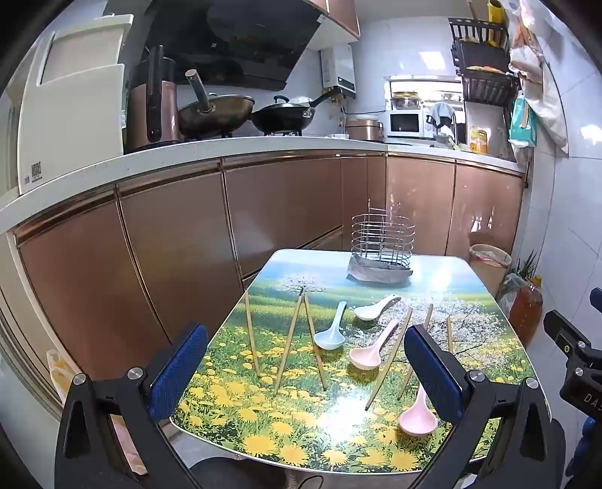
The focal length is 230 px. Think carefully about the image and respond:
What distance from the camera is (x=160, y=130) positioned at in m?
0.38

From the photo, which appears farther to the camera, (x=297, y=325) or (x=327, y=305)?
(x=327, y=305)

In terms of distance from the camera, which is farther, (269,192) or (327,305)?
(269,192)

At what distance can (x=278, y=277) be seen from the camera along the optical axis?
0.57 metres

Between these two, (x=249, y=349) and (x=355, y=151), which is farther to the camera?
(x=355, y=151)

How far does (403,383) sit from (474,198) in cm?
126.1

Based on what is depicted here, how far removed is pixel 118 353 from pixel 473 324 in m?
0.76

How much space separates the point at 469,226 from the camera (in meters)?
1.13

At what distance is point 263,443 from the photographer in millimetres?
210

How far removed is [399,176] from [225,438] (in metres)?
1.50

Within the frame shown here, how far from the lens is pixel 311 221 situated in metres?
0.84

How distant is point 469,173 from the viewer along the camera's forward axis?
101.7 centimetres

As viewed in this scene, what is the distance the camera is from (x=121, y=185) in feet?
1.06

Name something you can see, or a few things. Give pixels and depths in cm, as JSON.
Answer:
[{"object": "pale blue spoon", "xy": [331, 331], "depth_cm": 37.9}]

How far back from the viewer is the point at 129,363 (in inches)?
15.30

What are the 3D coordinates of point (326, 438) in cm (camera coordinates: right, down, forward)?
(2.6, 22.0, 21.7)

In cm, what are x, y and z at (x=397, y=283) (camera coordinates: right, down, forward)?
(21.8, 6.2, 51.5)

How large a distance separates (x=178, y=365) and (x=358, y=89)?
225.9 centimetres
